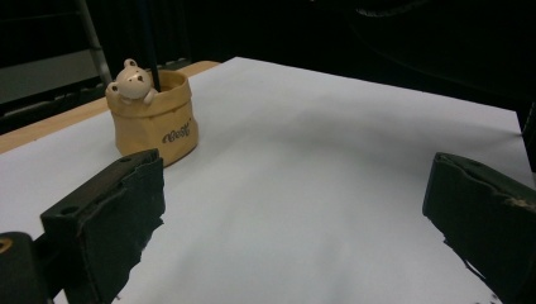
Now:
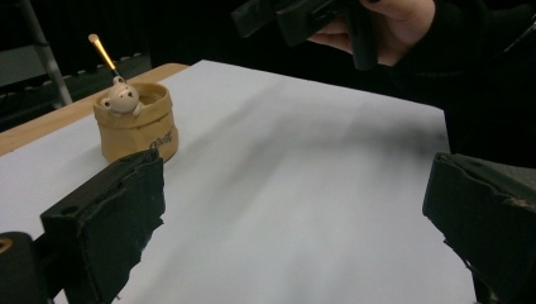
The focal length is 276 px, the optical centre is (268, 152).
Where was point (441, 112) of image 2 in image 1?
[513, 114]
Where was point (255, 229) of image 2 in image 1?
[273, 242]
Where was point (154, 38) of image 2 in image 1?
[195, 41]
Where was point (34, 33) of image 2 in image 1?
[90, 38]
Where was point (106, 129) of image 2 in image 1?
[118, 118]
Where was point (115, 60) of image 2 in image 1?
[161, 64]
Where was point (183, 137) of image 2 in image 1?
[204, 132]
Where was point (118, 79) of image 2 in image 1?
[129, 61]
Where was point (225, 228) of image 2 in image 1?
[237, 237]
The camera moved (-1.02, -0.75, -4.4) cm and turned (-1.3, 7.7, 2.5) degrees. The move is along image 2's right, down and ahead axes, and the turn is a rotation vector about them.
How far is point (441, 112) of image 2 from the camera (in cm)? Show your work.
Match in image 1: (513, 114)
Lens distortion: small
With the camera's turn undone = (513, 114) rotated by (1.3, -7.7, -2.5) degrees = (452, 103)
Parallax in x = 452 - 441 = 11 px
Pixels from centre = 452 - 268 = 184 px
Depth = (focal length * move right - pixels from centre * move ahead) / parallax = (276 * (-1.02) - 184 * (-4.4)) / 11 = (-281.52 - (-809.6)) / 11 = 528.08 / 11 = 48.0 cm
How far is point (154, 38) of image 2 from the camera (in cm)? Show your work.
Match in image 1: (195, 41)
Lens distortion: small
With the camera's turn undone = (195, 41) rotated by (1.3, -7.7, -2.5) degrees = (147, 32)
Parallax in x = 147 - 154 = -7 px, too small to triangulate
Depth by eye: about 140.3 cm
